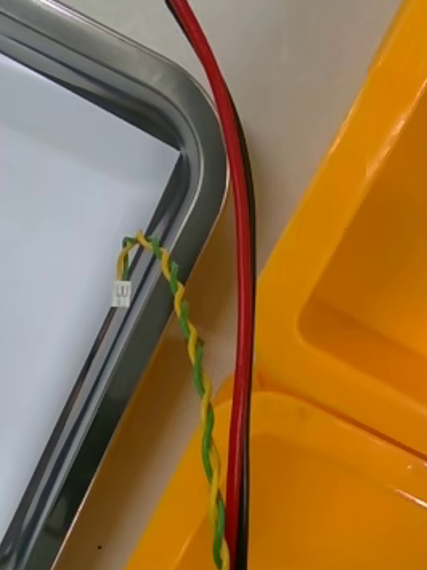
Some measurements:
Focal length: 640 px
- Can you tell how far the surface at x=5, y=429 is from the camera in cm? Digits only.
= 27.8
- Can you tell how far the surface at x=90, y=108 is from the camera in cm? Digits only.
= 25.3
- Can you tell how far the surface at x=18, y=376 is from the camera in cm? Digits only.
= 27.4
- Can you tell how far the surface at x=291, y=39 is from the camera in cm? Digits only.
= 24.7
